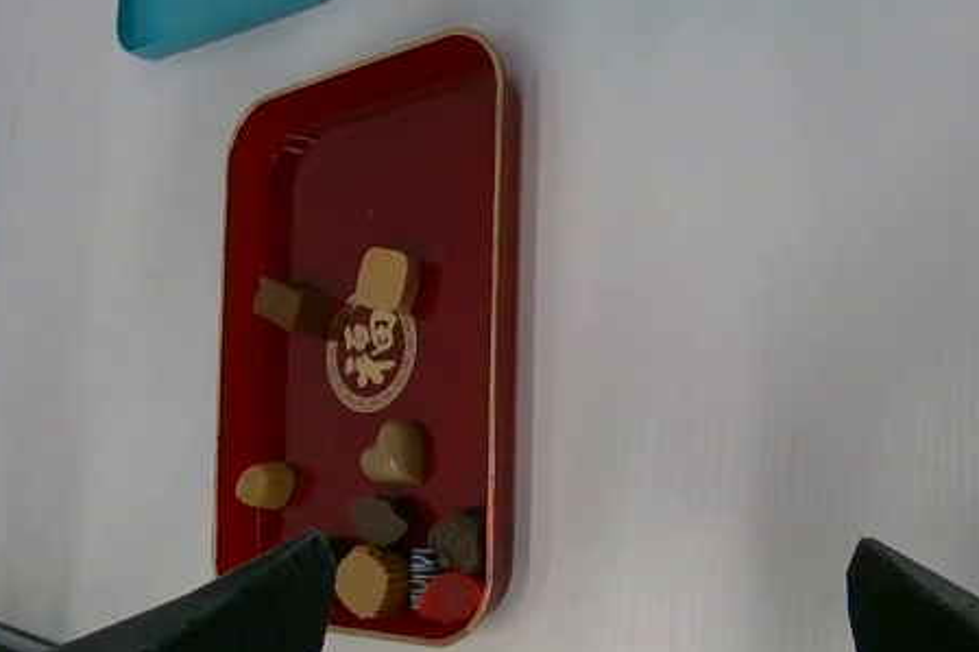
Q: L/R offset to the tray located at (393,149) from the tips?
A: 9.0 cm to the left.
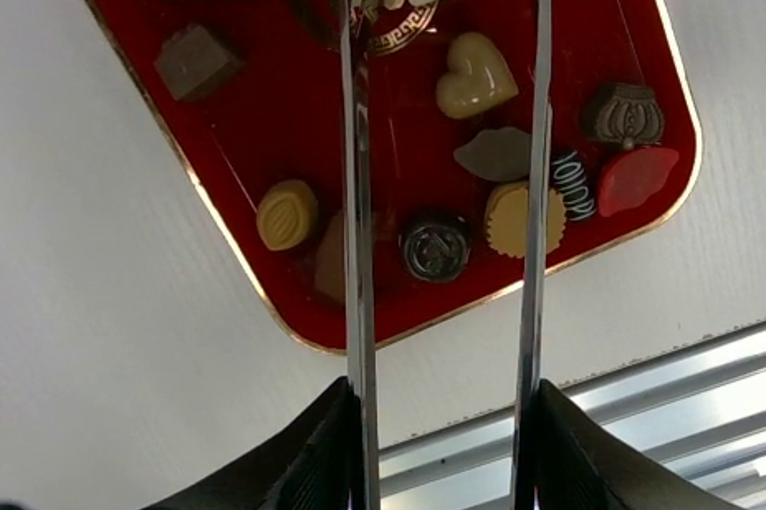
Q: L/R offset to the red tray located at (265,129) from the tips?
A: 6.5 cm to the left.
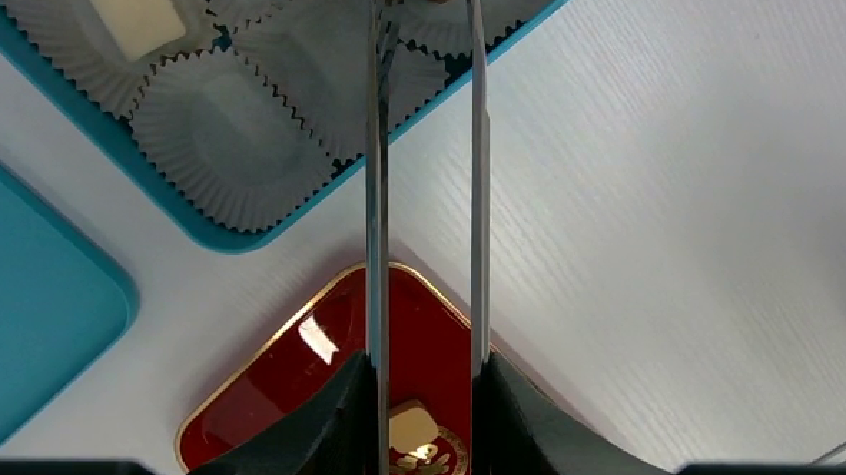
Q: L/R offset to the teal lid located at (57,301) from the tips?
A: 18.3 cm to the left.
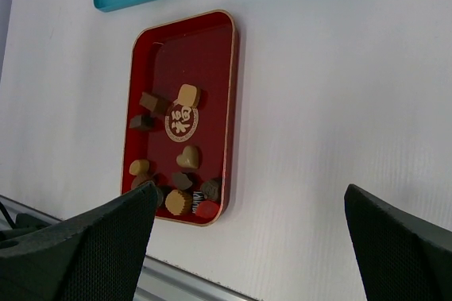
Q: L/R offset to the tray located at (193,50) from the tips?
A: 7.5 cm to the left.
